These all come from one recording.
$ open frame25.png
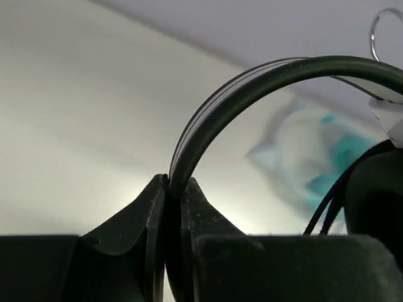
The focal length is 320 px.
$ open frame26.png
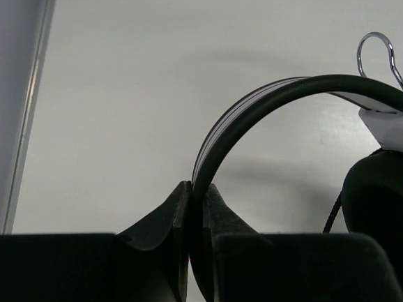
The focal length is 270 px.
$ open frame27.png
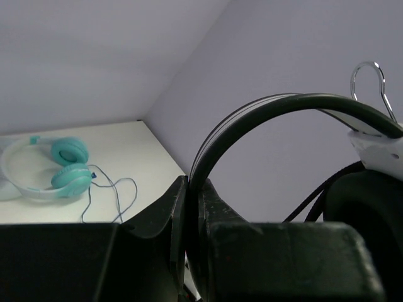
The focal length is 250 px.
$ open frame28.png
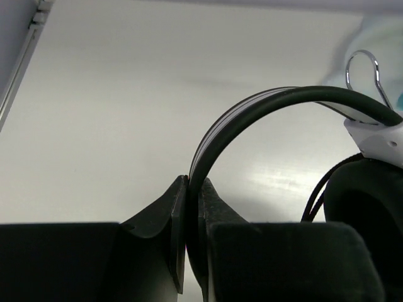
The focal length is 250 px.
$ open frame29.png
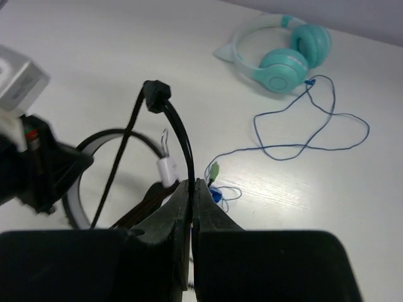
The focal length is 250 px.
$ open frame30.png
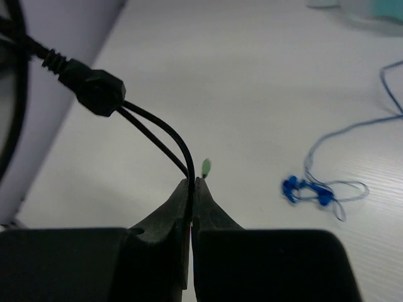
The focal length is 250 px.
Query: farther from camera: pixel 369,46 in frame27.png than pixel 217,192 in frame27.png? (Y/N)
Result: N
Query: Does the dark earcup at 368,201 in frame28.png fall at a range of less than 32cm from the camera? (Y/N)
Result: Y
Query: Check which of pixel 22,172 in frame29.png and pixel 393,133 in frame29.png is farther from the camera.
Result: Pixel 393,133 in frame29.png
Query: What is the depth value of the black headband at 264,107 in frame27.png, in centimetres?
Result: 11.2cm
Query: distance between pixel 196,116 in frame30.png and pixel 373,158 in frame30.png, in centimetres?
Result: 25.6cm
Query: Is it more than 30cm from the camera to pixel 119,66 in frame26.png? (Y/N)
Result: Y
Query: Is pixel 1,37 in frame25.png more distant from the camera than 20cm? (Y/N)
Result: Y
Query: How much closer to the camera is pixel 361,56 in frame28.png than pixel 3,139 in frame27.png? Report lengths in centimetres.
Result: 18.7cm
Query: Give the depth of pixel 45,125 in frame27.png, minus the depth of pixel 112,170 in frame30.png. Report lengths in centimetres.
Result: 19.5cm
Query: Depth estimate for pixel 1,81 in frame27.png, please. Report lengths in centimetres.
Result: 48.6cm
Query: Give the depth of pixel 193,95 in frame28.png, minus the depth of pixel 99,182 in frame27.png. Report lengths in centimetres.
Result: -28.5cm
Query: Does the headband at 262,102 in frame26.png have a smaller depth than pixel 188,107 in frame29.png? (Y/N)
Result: Y
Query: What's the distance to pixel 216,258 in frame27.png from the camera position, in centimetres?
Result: 3.1cm
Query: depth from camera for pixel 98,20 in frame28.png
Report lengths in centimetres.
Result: 46.0cm
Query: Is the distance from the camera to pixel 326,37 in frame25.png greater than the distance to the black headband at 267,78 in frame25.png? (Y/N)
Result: Y
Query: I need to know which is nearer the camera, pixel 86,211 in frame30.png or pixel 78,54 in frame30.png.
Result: Pixel 86,211 in frame30.png
